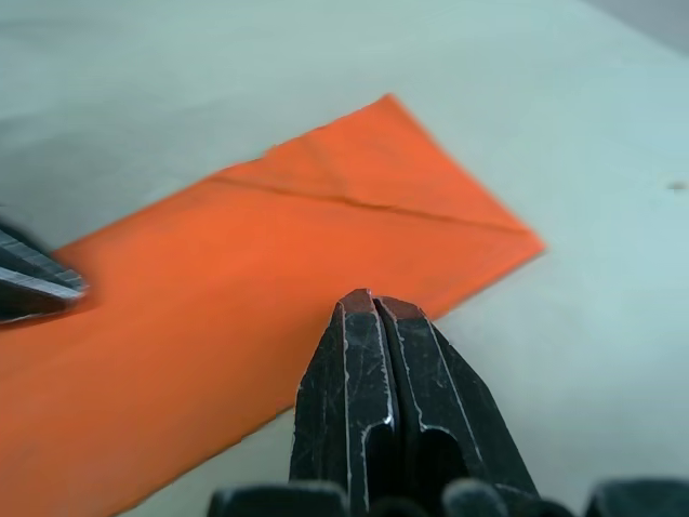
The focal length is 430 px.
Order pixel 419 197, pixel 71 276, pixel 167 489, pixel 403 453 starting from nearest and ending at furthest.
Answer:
pixel 403 453 → pixel 167 489 → pixel 71 276 → pixel 419 197

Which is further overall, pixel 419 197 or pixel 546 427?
pixel 419 197

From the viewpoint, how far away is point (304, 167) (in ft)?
0.465

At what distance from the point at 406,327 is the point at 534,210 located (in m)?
0.079

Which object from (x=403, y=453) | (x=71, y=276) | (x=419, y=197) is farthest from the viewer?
(x=419, y=197)

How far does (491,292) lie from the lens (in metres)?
0.116

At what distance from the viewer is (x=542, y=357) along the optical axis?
0.347 ft

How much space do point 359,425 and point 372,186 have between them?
92 mm

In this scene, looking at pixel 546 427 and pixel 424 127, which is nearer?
pixel 546 427

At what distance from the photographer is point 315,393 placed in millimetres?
66

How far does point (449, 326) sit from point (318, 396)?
5.5cm

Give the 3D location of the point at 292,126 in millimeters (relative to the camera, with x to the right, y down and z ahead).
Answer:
(-19, -48, 153)

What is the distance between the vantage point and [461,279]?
119 millimetres

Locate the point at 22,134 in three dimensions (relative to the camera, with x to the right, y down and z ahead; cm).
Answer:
(-11.8, -4.5, 15.3)

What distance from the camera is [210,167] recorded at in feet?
0.469

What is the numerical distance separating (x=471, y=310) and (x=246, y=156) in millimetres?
89

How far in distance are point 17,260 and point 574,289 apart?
14.6 centimetres

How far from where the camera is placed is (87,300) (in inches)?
4.52

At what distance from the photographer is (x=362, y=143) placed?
148 millimetres

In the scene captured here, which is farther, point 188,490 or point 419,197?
point 419,197

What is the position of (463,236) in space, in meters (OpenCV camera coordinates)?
(0.036, -0.006, 0.127)

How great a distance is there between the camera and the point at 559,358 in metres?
0.106

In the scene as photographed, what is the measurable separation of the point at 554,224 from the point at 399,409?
9.3cm
